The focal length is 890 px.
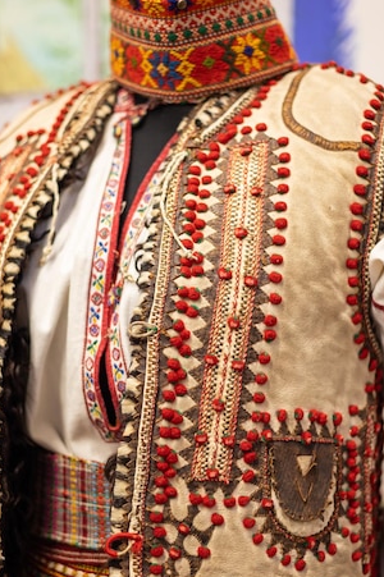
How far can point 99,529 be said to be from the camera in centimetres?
114

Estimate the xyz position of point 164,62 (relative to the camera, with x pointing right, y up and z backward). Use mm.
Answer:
(-37, 306, -1209)

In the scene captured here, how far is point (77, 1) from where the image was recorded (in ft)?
5.93

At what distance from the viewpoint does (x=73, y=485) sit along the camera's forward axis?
116 centimetres

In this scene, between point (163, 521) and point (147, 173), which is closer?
point (163, 521)

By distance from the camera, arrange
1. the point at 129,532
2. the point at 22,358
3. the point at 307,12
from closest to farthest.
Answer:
1. the point at 129,532
2. the point at 22,358
3. the point at 307,12

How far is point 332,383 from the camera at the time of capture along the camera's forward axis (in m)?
1.07

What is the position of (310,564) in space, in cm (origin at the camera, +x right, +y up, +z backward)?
(14, -32, -104)

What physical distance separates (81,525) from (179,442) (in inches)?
9.3

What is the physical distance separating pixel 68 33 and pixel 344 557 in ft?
3.98

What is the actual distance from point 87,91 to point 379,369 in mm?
601

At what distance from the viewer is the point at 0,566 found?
1.13 m

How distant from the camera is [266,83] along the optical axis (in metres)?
1.22

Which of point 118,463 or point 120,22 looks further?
point 120,22

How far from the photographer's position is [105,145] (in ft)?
4.14

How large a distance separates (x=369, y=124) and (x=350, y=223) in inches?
5.6

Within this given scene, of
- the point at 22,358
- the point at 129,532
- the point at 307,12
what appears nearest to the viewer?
the point at 129,532

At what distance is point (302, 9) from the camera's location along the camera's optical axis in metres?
1.56

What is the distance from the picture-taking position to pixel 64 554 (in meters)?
1.18

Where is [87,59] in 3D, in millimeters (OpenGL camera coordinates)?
(-212, 465, -1814)

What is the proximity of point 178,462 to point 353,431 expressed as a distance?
229 mm

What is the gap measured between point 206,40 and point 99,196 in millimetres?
251

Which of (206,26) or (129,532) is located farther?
(206,26)
